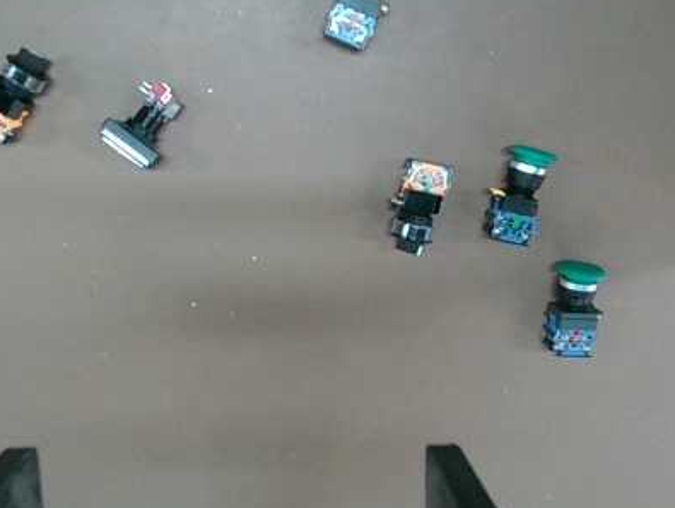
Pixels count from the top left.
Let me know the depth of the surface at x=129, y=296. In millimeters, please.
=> 566 millimeters
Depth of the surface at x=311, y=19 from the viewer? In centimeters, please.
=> 52.6 centimeters
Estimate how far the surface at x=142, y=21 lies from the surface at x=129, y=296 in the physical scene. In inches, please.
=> 9.1 inches
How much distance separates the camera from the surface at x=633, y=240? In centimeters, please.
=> 59.3 centimeters
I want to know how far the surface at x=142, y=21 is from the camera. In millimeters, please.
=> 513 millimeters
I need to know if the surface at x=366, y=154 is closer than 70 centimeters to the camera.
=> Yes
